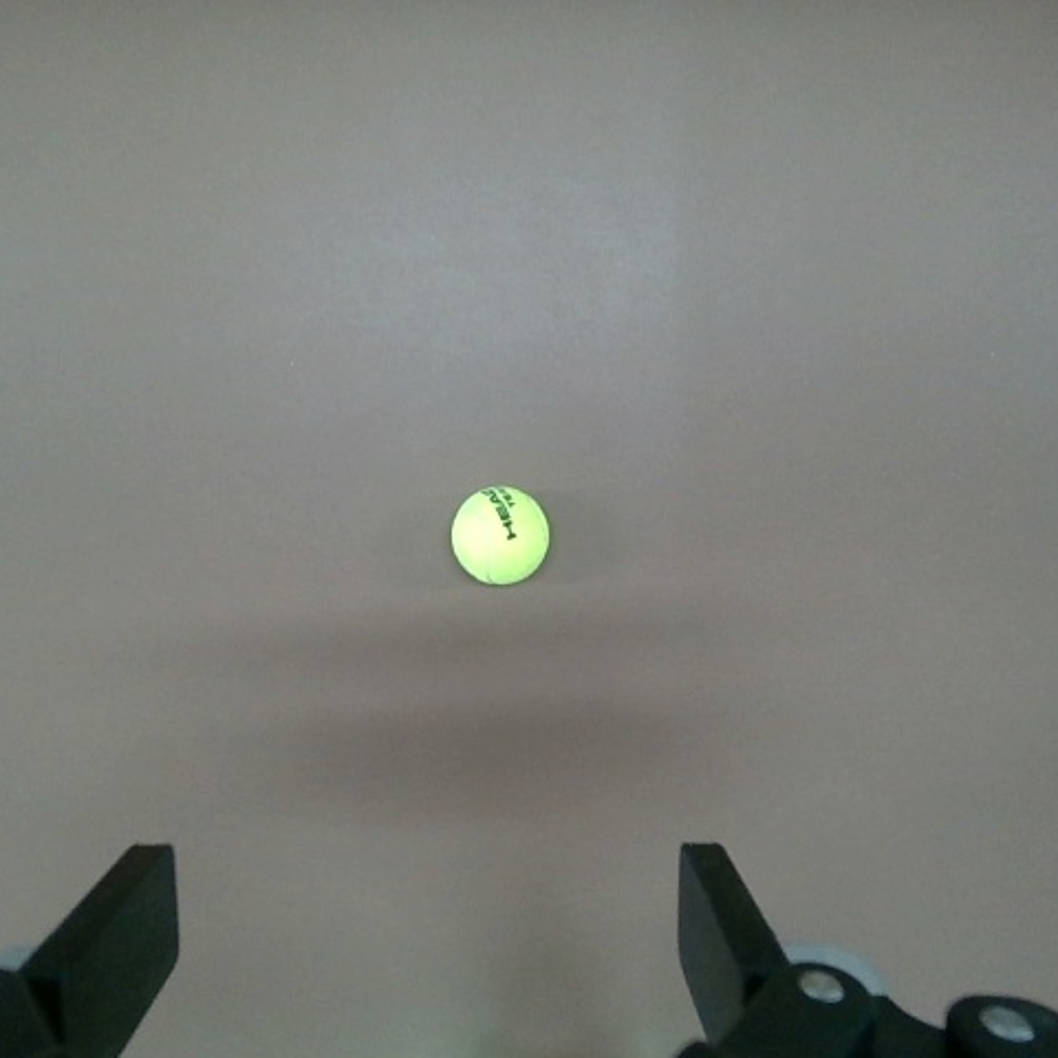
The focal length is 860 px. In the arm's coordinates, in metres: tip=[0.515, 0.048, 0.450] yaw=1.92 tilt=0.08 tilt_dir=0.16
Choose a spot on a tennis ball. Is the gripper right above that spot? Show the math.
Tennis ball: at (501, 523)
Going straight down, the gripper lands at: (479, 529)
Gap right in the picture: about 0.014 m
Gap up in the picture: about 0.004 m
Picture right, in the arm's axes = (cos(yaw), sin(yaw)) = (cos(1.92), sin(1.92)) = (-0.342, 0.940)
Picture up, in the arm's axes = (-sin(yaw), cos(yaw)) = (-0.940, -0.342)
Move = gap right * picture right + gap up * picture up = 0.014 * (-0.342, 0.940) + 0.004 * (-0.940, -0.342) = (-0.009, 0.012) m
Goal = tip + move = (0.515, 0.048) + (-0.009, 0.012) = (0.506, 0.060) m
Length of the move = sqrt((-0.009)^2 + 0.012^2) = 0.015 m
Lined up (within 0.02 m)? 0.015 < 0.02, so yes
